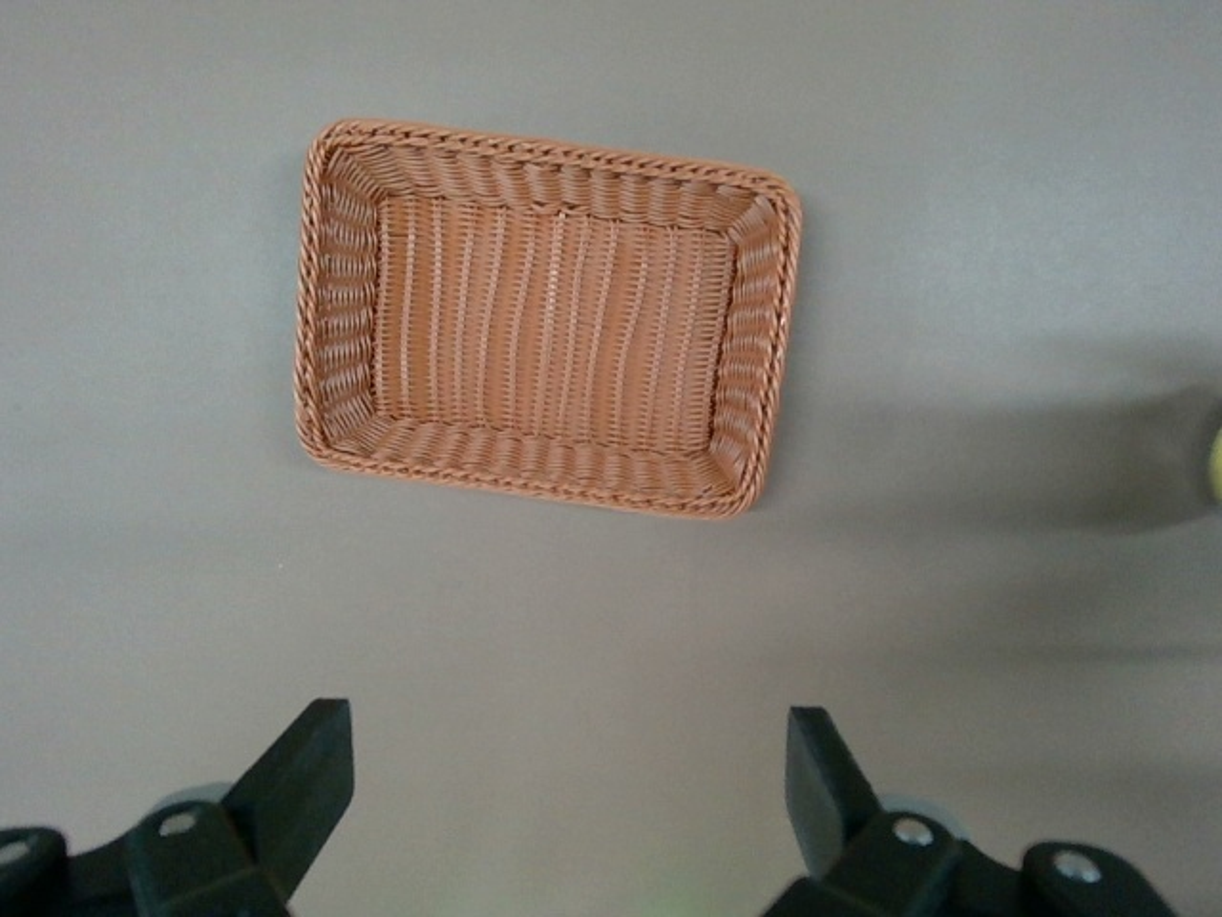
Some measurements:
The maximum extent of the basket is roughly 345 mm.
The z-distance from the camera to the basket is 576 mm.
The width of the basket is 245 mm.
